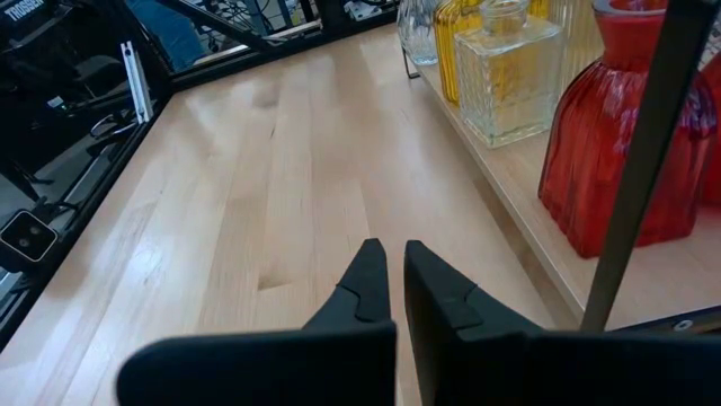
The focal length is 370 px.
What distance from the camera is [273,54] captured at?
706 mm

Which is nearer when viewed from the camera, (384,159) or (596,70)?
(596,70)

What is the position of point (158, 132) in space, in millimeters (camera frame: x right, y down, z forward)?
(-318, -109, 571)

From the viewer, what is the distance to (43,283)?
365mm

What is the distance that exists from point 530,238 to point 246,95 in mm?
504

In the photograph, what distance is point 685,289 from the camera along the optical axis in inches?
6.51

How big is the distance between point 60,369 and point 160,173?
25.4cm

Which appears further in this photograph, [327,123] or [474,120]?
[327,123]

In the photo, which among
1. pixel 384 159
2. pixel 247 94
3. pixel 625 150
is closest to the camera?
pixel 625 150

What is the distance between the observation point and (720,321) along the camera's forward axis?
153 mm

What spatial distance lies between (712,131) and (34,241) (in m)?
0.55

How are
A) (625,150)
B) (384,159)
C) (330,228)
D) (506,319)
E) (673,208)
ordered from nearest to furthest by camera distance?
(506,319) → (625,150) → (673,208) → (330,228) → (384,159)

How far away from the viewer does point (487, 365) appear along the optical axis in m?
0.05

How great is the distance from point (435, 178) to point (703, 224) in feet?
0.60

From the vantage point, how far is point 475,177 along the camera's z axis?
31.5 centimetres

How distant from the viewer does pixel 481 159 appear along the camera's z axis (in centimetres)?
26.9

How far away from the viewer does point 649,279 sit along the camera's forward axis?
0.565 feet

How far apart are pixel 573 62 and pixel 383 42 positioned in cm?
42.3

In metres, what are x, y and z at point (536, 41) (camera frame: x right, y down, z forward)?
(0.107, -0.097, 0.219)

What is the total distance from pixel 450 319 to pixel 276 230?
0.28 m

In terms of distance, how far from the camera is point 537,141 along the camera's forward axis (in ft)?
0.85

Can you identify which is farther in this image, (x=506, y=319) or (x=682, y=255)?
(x=682, y=255)

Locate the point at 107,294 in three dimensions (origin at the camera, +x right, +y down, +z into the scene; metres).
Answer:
(-0.230, 0.084, 0.329)
